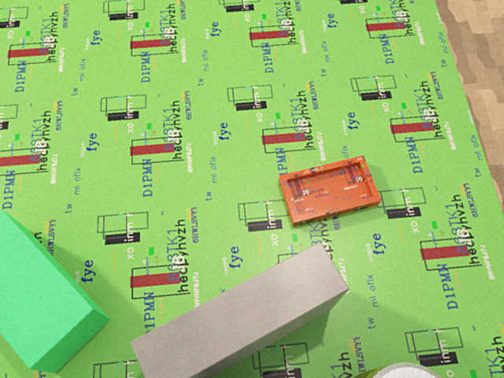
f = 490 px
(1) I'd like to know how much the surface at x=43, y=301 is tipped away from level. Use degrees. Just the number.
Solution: 0
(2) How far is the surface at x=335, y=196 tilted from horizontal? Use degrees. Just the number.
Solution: 0
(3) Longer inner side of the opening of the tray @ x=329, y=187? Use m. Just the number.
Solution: 0.087
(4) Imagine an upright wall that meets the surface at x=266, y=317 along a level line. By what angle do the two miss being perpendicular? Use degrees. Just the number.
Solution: 0
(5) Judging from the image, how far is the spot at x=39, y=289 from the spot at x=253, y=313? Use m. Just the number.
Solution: 0.205
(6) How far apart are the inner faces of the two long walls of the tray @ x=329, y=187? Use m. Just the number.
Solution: 0.044
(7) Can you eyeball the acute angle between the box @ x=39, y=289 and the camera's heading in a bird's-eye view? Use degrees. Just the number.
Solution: 47
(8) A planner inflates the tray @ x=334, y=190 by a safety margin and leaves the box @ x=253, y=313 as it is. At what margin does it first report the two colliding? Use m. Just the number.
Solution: 0.052
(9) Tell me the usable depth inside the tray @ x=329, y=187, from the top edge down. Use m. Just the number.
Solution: 0.008
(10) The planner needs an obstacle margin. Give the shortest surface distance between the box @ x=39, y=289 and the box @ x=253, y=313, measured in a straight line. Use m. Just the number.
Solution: 0.057
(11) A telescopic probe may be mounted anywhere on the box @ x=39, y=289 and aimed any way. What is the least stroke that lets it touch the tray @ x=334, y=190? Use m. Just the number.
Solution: 0.215
